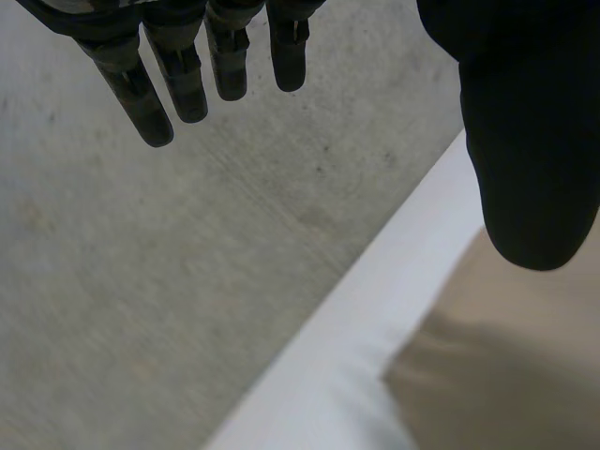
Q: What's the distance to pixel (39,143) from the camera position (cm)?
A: 51.5 cm
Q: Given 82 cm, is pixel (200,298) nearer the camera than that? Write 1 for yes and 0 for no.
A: 1
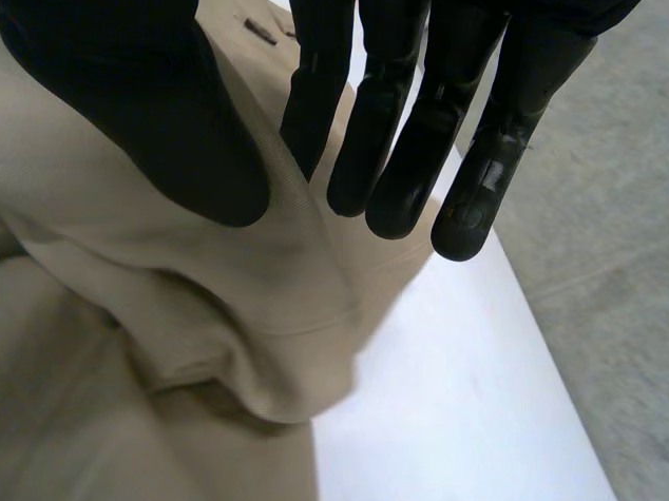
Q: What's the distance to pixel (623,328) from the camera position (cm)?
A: 50.5 cm
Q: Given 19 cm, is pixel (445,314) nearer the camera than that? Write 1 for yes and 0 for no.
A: 0
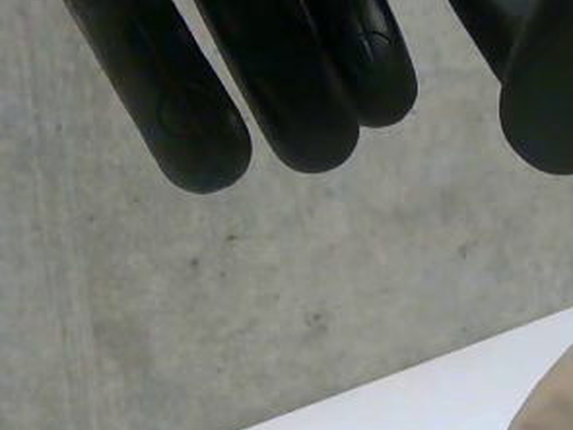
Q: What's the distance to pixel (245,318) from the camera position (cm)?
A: 69.3 cm
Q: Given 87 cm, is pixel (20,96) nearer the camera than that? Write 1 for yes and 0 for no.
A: 1
